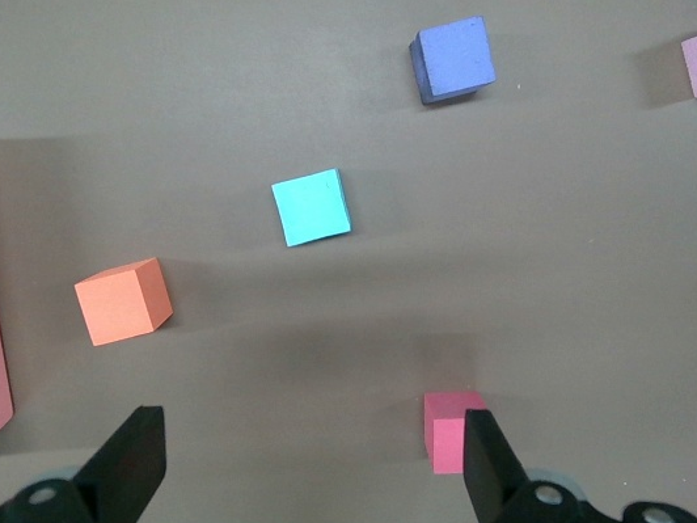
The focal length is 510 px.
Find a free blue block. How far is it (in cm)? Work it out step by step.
Position in the image: (451, 53)
Opposite edges: (415, 69), (488, 50)
Size in pixels = √((488 - 415)² + (69 - 50)²) = 75 px
Actual size ≈ 6.9 cm
Distance = focal length · actual size / size in pixels = 510 · 6.9 / 75 = 46.9 cm
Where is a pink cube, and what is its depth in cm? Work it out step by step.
Position in the image: (444, 409)
Opposite edges: (455, 392), (455, 472)
Size in pixels = 472 - 392 = 80 px
Actual size ≈ 7.9 cm
Distance = focal length · actual size / size in pixels = 510 · 7.9 / 80 = 50.4 cm
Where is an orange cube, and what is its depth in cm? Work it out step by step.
Position in the image: (125, 300)
Opposite edges: (83, 314), (165, 290)
Size in pixels = √((165 - 83)² + (314 - 290)²) = 85 px
Actual size ≈ 7.9 cm
Distance = focal length · actual size / size in pixels = 510 · 7.9 / 85 = 47.4 cm
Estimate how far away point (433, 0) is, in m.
0.503
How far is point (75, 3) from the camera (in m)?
0.498
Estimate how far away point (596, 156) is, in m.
0.525
